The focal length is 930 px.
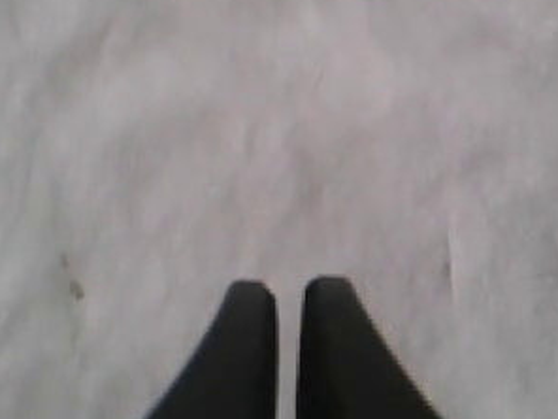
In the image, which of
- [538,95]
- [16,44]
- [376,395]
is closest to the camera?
[376,395]

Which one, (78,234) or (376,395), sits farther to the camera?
(78,234)

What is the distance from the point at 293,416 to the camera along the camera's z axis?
110 mm

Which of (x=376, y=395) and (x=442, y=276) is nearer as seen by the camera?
(x=376, y=395)

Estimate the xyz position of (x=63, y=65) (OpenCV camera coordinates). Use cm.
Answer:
(-5.5, -3.7, 23.7)

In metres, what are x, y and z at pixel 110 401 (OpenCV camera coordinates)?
(-0.041, 0.046, 0.234)

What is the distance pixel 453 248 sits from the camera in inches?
8.25

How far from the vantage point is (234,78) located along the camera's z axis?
0.224m

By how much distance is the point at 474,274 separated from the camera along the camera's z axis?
20.8cm

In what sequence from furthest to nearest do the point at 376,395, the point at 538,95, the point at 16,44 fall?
1. the point at 16,44
2. the point at 538,95
3. the point at 376,395

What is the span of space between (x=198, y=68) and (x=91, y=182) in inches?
1.56

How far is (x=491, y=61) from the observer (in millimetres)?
207

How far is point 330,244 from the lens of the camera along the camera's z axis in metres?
0.218

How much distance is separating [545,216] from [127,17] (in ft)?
0.368

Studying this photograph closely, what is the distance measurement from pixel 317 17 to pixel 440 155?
0.044 meters

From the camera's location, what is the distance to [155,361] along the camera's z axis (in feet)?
0.755

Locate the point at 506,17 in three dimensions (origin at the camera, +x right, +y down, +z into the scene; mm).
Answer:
(51, -43, 206)

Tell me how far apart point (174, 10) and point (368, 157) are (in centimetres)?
6.2

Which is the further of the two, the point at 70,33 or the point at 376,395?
the point at 70,33

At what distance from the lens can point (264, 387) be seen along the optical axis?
9.2 centimetres

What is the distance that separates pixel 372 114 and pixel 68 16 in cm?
8.4

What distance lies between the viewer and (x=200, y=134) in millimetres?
227

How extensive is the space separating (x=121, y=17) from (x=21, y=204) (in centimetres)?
5.4
